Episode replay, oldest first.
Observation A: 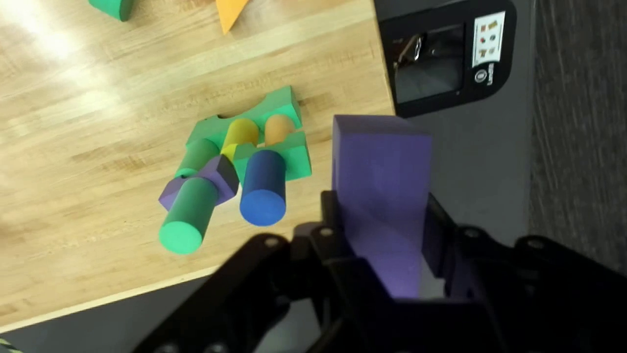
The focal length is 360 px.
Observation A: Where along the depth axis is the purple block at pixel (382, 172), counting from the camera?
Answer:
roughly 14.7cm
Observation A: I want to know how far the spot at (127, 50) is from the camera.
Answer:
roughly 47.4cm
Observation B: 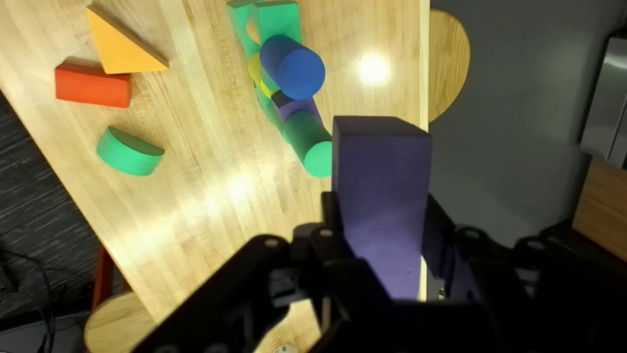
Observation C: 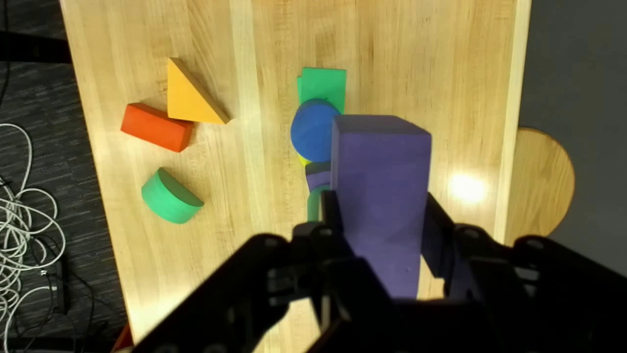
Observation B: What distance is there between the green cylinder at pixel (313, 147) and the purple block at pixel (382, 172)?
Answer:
roughly 15.6cm
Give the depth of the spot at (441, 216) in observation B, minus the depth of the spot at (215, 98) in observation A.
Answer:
-37.2cm
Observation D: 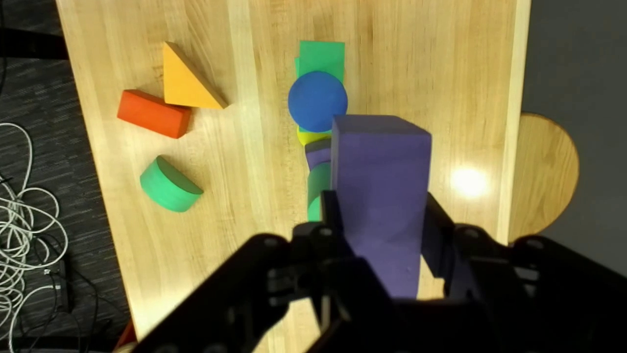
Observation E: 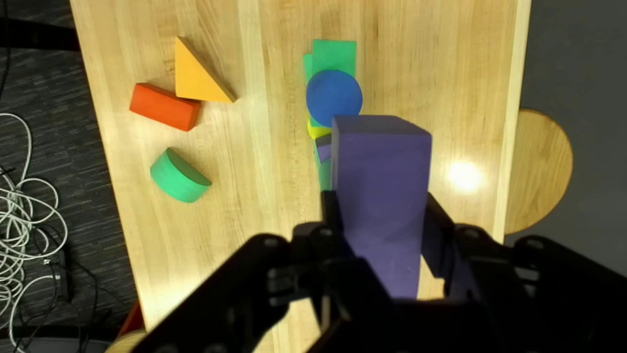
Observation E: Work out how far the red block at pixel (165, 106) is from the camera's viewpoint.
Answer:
roughly 45.8cm
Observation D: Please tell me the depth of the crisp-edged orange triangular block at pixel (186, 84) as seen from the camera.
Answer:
roughly 44.1cm
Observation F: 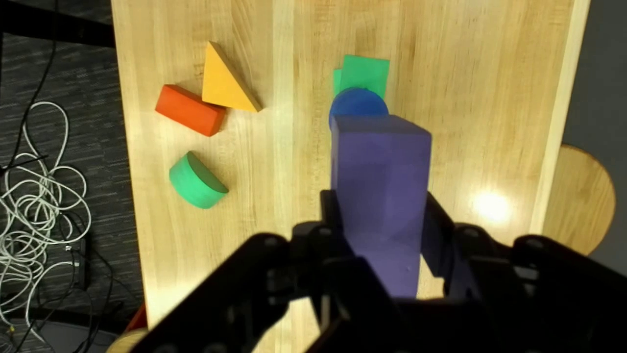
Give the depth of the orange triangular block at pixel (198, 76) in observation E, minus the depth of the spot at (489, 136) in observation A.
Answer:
-109.7cm
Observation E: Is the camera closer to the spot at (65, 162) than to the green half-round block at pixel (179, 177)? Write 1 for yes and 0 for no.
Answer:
0
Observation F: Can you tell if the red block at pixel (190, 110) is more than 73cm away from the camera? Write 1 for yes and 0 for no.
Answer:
0
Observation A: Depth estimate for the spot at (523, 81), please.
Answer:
roughly 151.7cm
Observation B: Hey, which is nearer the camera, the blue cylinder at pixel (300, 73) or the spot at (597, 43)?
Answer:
the blue cylinder at pixel (300, 73)
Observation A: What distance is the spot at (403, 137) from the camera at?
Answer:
roughly 14.5cm
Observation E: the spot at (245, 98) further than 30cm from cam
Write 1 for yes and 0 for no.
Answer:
1
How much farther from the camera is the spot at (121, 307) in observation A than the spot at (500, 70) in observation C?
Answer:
93.7cm
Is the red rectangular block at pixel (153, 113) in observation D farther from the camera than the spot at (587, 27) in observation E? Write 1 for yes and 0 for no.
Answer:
0
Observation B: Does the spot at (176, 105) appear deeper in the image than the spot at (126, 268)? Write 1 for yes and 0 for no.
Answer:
0
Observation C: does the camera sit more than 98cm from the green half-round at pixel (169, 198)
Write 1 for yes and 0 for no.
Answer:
0
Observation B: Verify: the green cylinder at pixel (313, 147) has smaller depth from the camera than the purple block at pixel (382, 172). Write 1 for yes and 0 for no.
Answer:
0
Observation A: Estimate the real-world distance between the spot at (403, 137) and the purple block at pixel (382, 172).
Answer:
roughly 1.6cm
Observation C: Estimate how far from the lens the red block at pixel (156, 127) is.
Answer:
roughly 45.2cm
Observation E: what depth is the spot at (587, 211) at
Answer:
roughly 144.5cm
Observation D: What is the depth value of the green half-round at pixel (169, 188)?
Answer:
roughly 47.1cm
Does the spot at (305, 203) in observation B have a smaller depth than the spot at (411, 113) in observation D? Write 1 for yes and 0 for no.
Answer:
0
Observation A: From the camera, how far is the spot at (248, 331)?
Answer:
roughly 9.9cm
